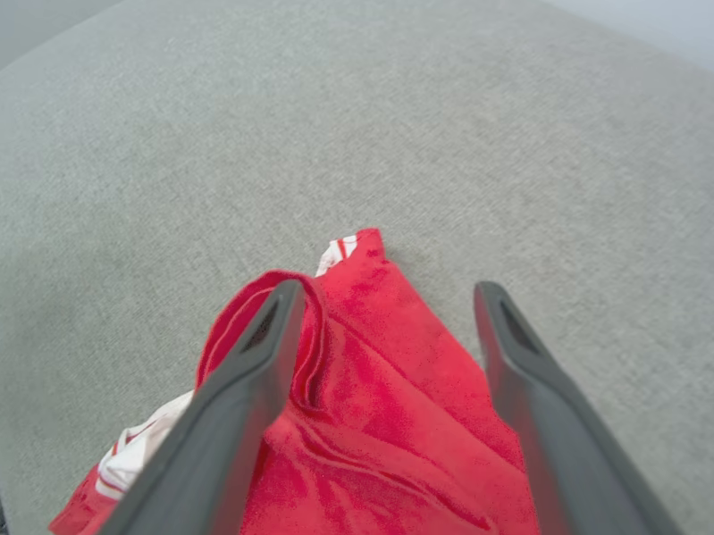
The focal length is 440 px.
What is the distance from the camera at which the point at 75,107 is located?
1.225 feet

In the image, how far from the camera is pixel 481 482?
5.85 inches

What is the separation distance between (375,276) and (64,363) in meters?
0.186

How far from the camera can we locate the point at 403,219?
23.7 cm

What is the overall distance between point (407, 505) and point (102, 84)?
1.359 ft

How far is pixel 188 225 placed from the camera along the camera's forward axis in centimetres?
27.0

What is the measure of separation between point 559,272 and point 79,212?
0.995ft

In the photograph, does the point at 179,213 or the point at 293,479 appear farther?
the point at 179,213

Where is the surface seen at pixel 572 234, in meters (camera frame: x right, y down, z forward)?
(0.109, -0.017, 0.214)

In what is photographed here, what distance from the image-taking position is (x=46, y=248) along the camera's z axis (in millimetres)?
296

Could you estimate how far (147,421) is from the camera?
0.688ft

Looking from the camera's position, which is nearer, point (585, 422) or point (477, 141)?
point (585, 422)

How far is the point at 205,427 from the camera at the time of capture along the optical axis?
70mm

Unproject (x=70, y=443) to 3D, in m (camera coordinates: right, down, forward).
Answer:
(-0.144, 0.089, 0.223)

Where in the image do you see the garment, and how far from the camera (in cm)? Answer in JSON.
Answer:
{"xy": [387, 452], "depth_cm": 15.0}

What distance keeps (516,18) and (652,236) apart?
0.232m

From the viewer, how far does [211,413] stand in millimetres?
73

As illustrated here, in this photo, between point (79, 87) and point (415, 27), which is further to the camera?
point (79, 87)
